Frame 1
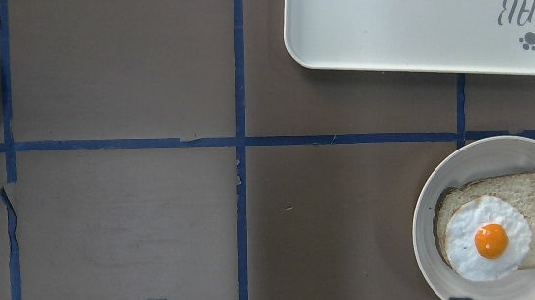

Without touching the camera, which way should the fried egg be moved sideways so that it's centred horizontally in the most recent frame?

left

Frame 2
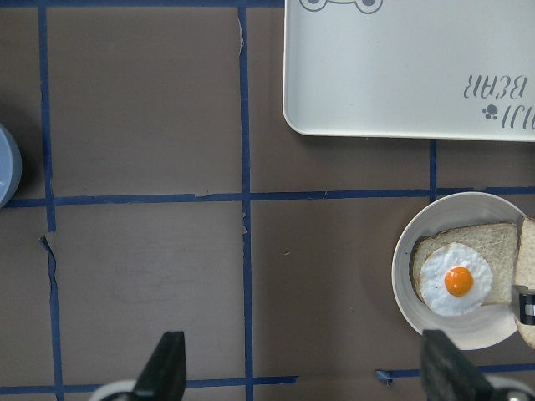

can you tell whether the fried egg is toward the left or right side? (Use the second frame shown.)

right

